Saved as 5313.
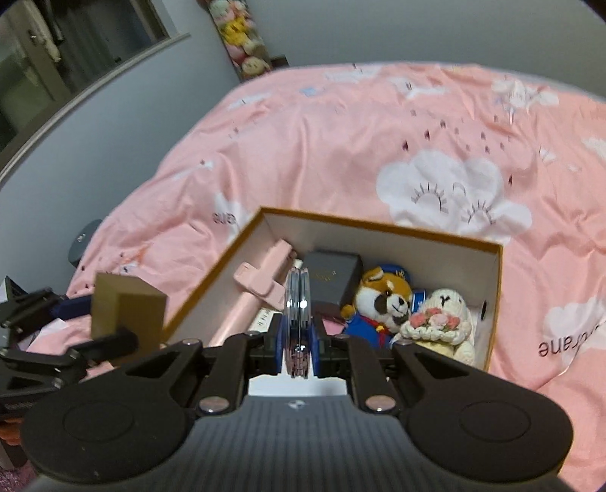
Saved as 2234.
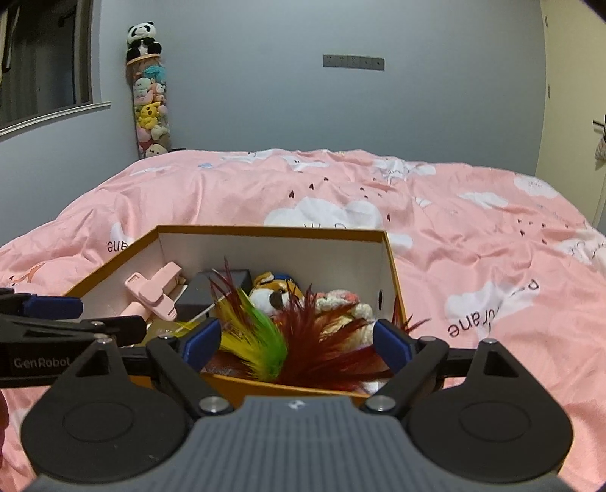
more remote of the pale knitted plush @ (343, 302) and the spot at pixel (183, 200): The spot at pixel (183, 200).
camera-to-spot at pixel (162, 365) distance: 0.070 m.
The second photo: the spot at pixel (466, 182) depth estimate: 0.748 m.
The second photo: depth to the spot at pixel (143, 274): 0.318 m.
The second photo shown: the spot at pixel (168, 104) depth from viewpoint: 1.790 m.
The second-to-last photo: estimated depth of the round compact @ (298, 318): 0.118 m.
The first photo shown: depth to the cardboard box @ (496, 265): 0.213 m.
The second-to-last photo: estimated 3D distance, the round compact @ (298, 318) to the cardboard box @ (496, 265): 0.205 m.
